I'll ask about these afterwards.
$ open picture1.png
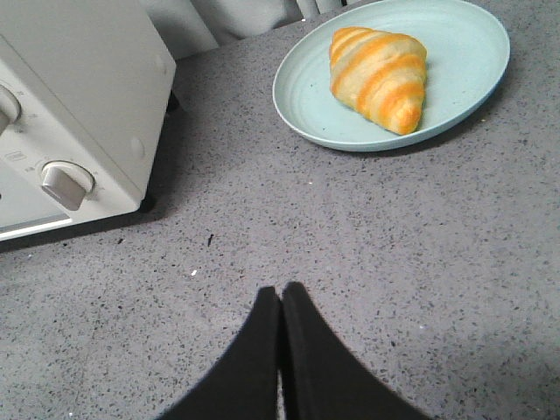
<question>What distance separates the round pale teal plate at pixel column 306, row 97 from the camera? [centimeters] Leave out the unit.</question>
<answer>42.4</answer>
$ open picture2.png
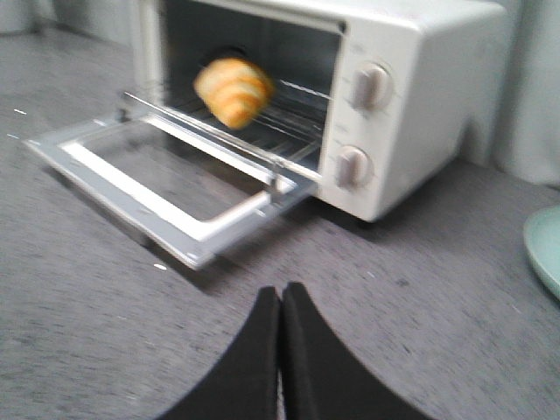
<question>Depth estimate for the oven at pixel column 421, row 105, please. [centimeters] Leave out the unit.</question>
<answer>37.1</answer>
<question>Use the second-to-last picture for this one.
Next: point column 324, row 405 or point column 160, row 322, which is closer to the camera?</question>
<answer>point column 324, row 405</answer>
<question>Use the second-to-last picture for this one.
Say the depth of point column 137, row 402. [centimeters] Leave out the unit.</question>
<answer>28.5</answer>
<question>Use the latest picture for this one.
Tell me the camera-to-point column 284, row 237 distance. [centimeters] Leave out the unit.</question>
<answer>42.4</answer>
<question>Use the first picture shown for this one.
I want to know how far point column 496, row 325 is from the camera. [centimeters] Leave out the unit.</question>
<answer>24.7</answer>
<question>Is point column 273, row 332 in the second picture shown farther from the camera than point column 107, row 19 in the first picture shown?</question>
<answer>no</answer>
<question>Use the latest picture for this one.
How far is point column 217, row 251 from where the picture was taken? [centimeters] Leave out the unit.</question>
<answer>34.6</answer>
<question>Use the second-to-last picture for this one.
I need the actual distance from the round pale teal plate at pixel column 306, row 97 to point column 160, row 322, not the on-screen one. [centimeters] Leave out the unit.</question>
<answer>24.7</answer>
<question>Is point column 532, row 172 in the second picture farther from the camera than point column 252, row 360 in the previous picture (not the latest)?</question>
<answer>yes</answer>
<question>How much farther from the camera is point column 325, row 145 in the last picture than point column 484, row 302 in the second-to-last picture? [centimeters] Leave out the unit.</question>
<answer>15.0</answer>
